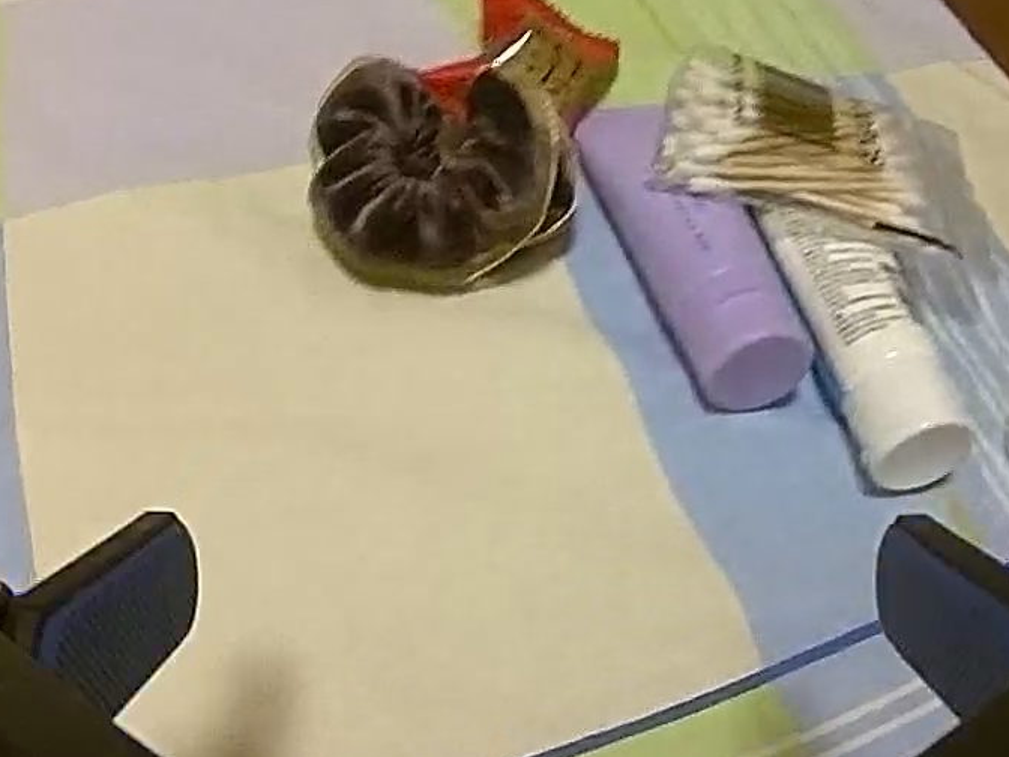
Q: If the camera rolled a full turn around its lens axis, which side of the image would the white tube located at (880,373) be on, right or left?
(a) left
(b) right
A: b
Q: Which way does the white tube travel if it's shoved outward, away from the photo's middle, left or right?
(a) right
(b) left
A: a
